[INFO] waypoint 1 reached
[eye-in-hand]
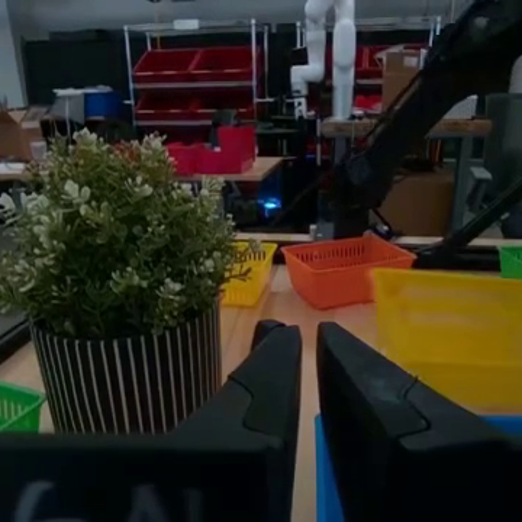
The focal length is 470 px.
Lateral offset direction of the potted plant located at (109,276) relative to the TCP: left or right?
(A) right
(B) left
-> (B)
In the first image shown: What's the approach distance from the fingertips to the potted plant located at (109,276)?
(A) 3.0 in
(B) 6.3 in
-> (B)
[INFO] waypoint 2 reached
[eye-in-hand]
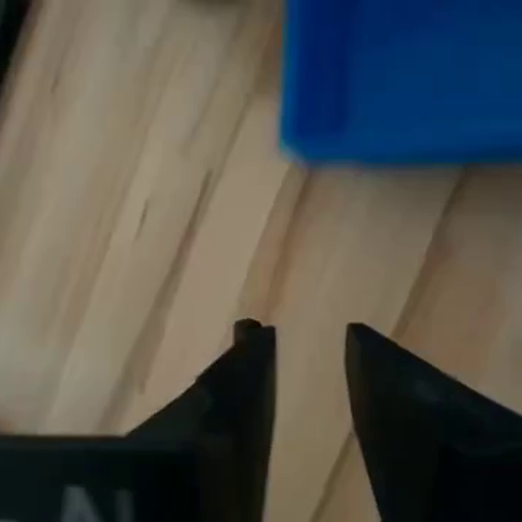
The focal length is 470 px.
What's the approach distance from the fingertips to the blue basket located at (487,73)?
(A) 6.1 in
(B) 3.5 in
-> (A)
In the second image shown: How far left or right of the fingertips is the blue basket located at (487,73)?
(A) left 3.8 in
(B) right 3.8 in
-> (B)
